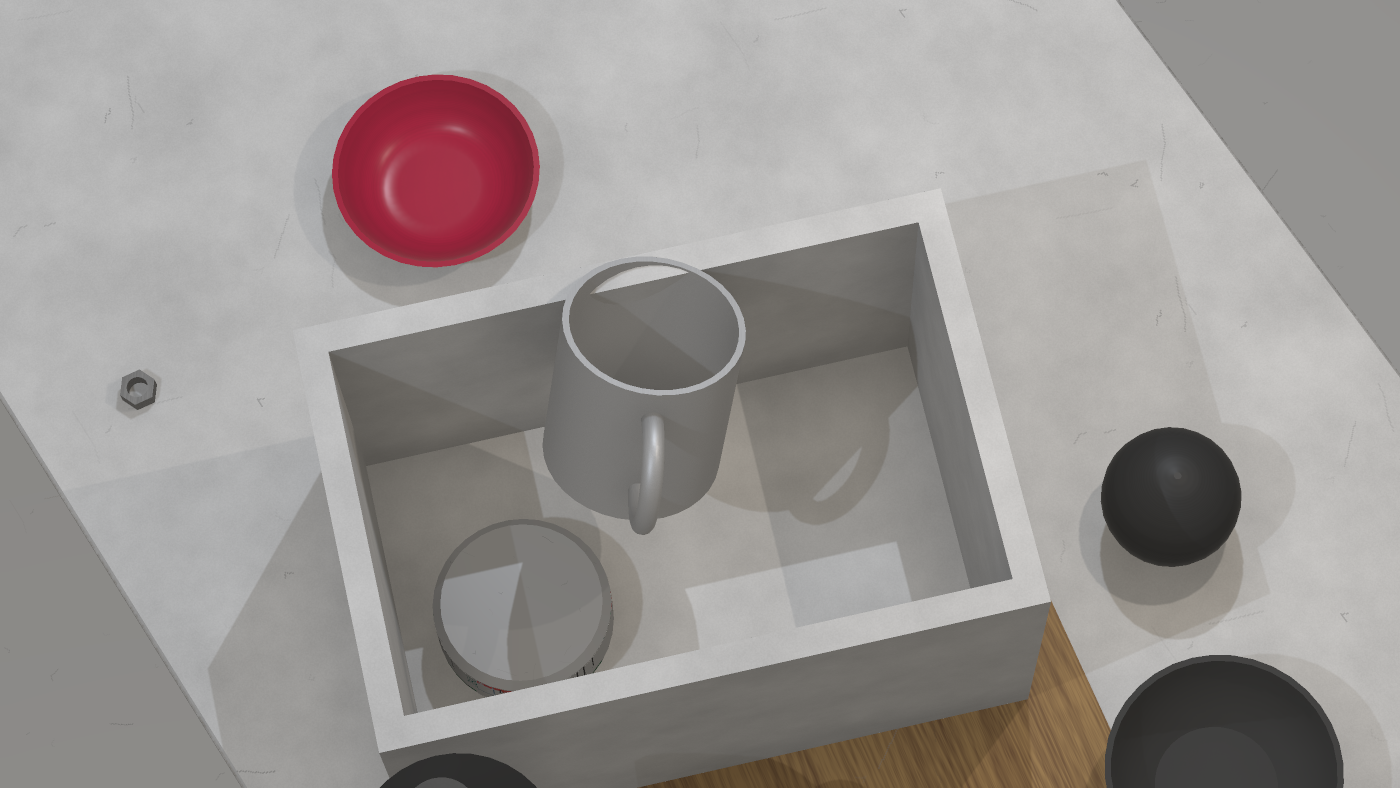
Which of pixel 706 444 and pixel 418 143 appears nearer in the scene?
pixel 706 444

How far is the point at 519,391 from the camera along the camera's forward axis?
185.4 centimetres

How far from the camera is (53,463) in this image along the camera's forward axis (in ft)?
6.275

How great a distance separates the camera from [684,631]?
73.80 inches

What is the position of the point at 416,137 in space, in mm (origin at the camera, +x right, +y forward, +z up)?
(-143, 1960, 129)

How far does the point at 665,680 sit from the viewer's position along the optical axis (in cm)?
169.4

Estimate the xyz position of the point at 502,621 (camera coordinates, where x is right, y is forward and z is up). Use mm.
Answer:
(-93, 1842, -108)

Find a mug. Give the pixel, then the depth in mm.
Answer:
(636, 428), 1722 mm

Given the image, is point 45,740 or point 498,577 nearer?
point 498,577

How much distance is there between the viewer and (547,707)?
1692 mm

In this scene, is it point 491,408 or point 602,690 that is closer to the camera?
point 602,690

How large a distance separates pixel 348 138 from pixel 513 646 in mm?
281

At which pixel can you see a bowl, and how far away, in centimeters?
(435, 170), 195.4 centimeters

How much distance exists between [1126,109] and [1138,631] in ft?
0.894

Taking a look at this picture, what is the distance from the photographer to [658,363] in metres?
1.806

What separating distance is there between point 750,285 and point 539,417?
6.26 inches

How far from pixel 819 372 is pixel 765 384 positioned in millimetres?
27

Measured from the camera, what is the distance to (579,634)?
183.9cm

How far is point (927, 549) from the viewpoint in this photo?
1885 mm
